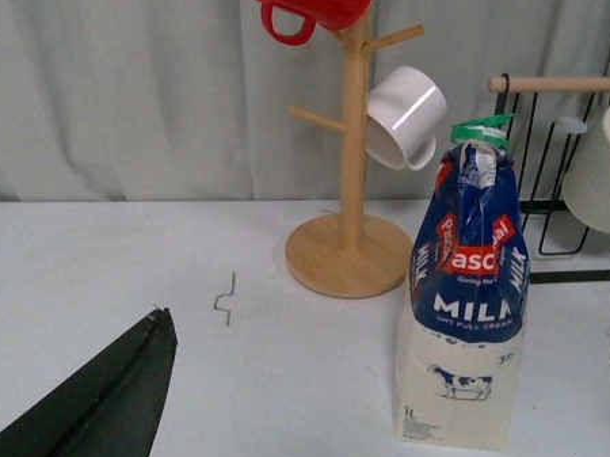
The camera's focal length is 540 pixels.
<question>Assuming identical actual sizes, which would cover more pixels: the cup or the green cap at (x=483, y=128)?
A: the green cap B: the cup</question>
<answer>A</answer>
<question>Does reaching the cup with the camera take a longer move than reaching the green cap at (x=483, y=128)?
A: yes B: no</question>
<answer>A</answer>
